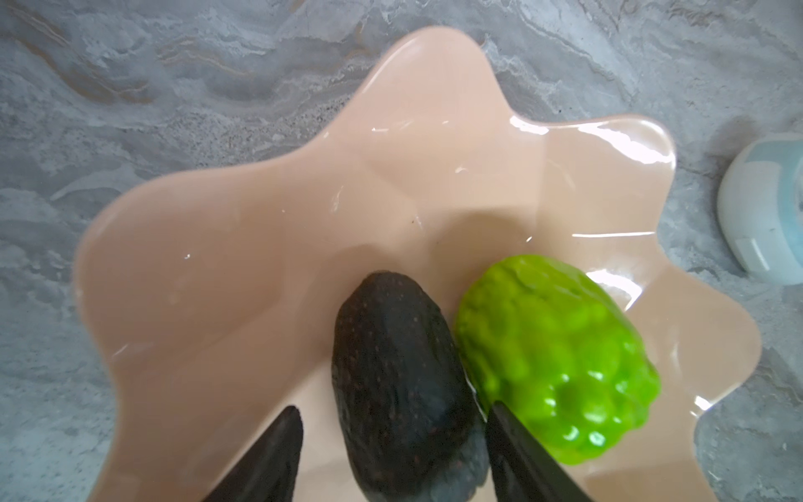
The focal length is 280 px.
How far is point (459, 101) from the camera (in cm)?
9.6
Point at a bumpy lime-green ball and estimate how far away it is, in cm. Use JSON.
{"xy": [550, 346], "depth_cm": 9.4}
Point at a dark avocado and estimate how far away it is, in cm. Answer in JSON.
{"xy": [411, 421], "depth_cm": 8.3}
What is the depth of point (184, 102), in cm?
12.1
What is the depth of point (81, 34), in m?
0.111
